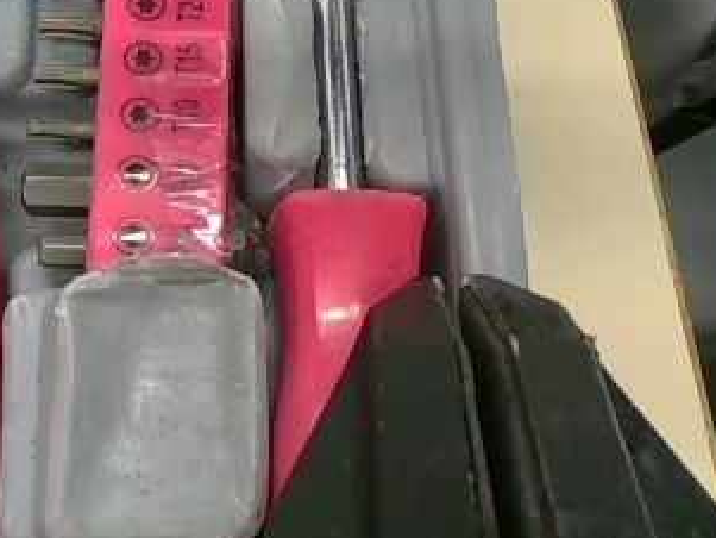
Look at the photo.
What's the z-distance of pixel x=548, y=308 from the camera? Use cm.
9.0

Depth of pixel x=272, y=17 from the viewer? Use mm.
112

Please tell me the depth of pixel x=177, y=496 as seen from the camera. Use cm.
9.3

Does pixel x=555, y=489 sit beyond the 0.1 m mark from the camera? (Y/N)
N

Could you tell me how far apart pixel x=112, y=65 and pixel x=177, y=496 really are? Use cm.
4.9

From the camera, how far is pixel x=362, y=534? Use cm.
6.3

